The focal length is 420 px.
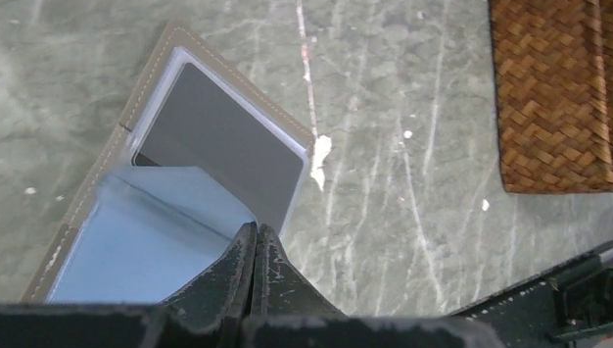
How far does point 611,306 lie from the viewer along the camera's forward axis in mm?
439

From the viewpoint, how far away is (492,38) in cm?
38.6

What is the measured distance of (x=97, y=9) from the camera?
7.17 inches

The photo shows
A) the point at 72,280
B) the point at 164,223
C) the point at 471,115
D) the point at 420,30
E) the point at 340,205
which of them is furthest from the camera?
the point at 471,115

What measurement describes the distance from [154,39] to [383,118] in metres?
0.157

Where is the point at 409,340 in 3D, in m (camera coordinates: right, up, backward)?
(0.008, -0.013, -0.033)

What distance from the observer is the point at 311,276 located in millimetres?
242

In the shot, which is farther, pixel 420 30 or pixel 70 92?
pixel 420 30

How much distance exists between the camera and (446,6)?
1.139ft

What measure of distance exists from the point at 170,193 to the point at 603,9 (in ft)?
1.436

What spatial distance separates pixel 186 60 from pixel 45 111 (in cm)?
6.7

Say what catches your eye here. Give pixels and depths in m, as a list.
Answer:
- grey card (216, 146): 0.204 m
- card holder (148, 244): 0.176 m

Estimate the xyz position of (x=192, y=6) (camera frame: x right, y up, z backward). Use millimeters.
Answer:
(-58, 84, -211)

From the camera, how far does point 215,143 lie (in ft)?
0.669

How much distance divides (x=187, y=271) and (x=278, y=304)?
0.388 ft

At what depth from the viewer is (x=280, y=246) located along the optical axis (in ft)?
0.385

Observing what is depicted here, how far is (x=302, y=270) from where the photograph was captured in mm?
238

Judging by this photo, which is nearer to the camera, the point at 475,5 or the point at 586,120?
the point at 586,120
